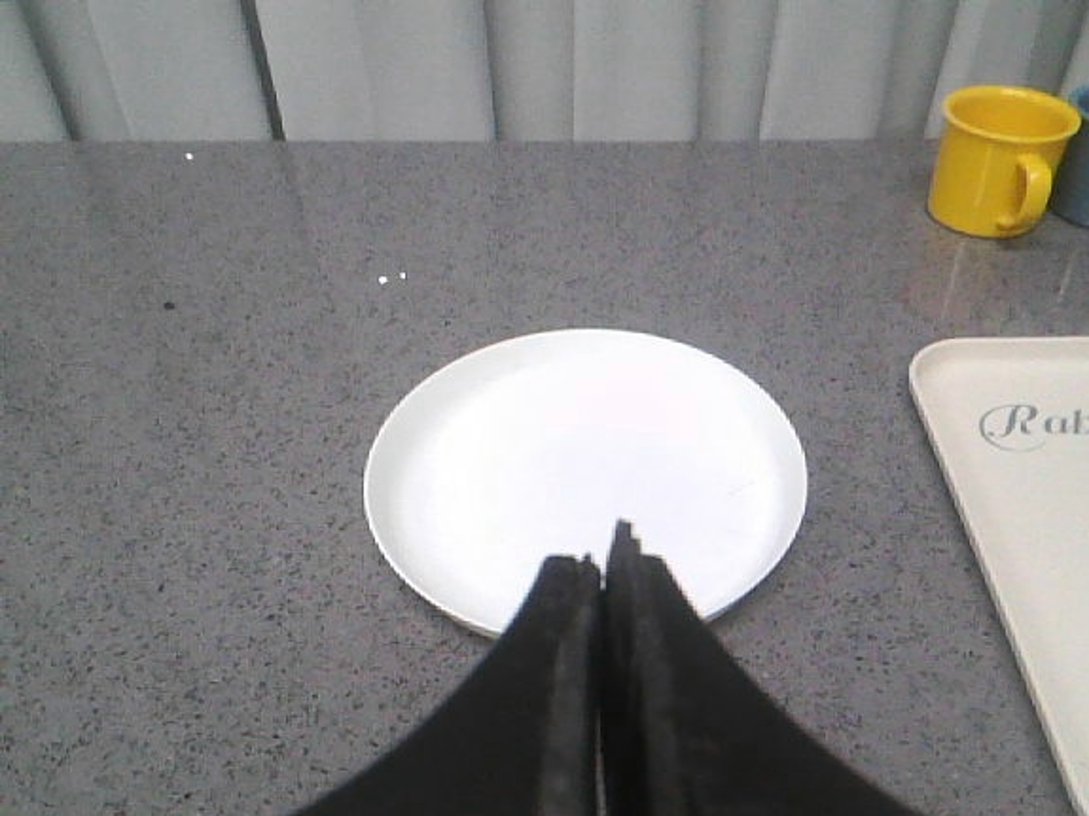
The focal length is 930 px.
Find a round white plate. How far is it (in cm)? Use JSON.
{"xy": [553, 436], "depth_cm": 43.3}
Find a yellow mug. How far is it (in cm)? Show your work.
Pixel: (1008, 133)
Endpoints: (993, 236), (1016, 88)
Size in pixels = √((1016 − 993)² + (236 − 88)²) = 150 px
Actual size ≈ 9.1 cm
Distance from the camera = focal length × actual size / size in pixels = 930 × 9.1 / 150 = 56.4 cm
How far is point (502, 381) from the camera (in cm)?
45.2
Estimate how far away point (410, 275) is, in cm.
53.9
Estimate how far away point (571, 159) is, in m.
0.651
